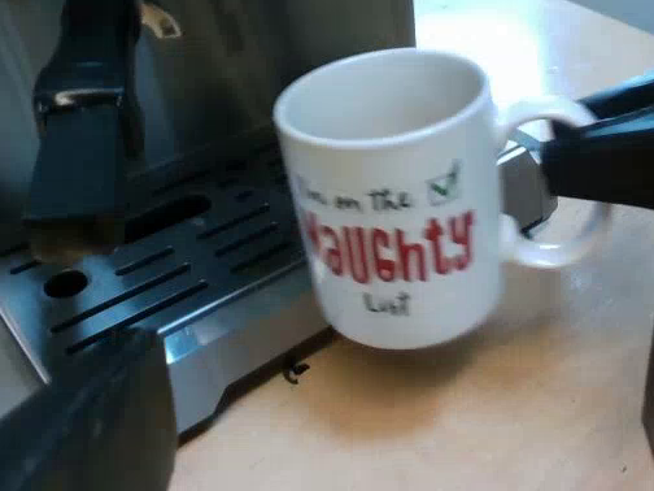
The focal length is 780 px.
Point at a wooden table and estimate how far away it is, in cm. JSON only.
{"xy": [556, 387], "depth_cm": 38.8}
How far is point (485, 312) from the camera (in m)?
0.307
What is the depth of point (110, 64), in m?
0.228
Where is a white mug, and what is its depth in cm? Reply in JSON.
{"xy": [387, 192], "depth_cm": 26.4}
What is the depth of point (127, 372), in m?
0.100
